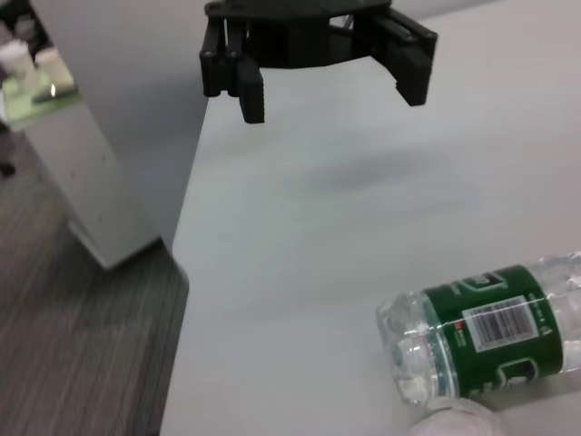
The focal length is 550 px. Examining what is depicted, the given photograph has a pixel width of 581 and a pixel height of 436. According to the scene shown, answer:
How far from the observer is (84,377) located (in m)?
1.51

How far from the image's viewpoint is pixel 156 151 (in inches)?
35.06

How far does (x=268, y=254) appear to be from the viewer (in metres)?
0.45

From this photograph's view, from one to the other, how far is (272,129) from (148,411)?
1008mm

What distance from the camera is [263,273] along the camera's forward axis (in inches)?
16.82

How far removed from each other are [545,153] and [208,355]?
12.51 inches

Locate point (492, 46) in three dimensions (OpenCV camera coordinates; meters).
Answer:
(0.226, -0.200, 0.642)

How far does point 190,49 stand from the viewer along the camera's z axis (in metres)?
0.79

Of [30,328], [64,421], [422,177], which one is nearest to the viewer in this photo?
[422,177]

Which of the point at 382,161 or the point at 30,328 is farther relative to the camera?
the point at 30,328

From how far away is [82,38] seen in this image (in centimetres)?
77.0

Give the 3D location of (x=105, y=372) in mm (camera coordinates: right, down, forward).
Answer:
(-518, 416, 1503)

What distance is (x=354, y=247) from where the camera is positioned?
42.7 cm

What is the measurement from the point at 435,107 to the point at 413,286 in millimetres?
253

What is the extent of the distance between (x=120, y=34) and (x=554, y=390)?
701 millimetres

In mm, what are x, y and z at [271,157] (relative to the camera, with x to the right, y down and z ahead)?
(-26, -64, 566)

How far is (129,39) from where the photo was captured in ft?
2.54

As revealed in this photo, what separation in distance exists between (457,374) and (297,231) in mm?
216

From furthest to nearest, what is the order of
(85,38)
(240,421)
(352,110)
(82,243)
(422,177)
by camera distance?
1. (82,243)
2. (85,38)
3. (352,110)
4. (422,177)
5. (240,421)

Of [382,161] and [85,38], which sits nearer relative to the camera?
[382,161]

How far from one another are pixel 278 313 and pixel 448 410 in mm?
157

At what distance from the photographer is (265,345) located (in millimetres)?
370

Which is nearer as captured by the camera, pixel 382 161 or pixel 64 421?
pixel 382 161
